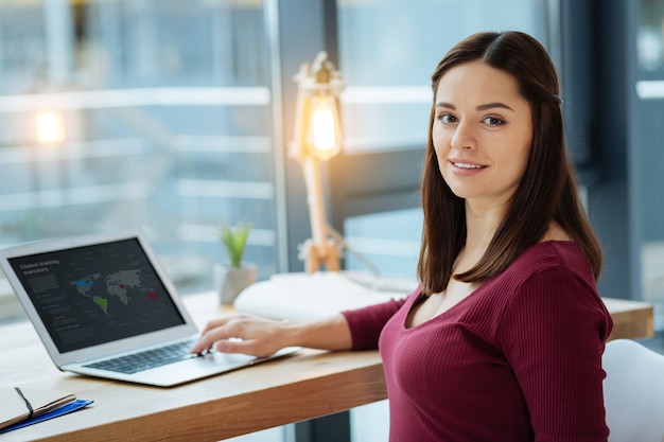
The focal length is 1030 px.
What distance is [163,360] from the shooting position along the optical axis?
71.0 inches

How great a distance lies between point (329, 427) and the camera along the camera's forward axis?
8.13ft

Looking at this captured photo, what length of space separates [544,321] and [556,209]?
0.24 meters

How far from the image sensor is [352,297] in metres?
2.18

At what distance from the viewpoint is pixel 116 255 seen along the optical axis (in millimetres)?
1979

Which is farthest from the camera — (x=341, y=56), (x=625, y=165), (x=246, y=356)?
(x=625, y=165)

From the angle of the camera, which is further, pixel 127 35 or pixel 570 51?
pixel 570 51

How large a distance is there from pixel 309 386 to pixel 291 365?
0.11 meters

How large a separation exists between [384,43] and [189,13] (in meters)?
0.62

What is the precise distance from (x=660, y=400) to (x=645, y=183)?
2292mm

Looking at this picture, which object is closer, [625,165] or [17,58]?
[17,58]

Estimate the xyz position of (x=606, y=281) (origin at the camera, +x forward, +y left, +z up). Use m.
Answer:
(3.64, -0.97, -0.21)

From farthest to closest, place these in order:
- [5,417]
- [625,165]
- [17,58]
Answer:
[625,165]
[17,58]
[5,417]

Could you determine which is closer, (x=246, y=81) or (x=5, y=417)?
(x=5, y=417)

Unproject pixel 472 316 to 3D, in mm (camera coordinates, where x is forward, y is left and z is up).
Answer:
(1423, -193, -131)

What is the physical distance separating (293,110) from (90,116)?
0.55m

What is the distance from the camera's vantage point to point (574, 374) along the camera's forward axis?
1279 millimetres

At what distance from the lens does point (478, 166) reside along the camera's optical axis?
152cm

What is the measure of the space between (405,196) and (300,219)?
14.4 inches

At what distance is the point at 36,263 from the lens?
6.13 ft

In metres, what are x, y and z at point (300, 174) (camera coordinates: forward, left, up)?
(2.83, 0.09, 0.13)

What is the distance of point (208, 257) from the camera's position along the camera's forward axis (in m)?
2.91

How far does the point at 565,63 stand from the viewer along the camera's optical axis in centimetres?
353
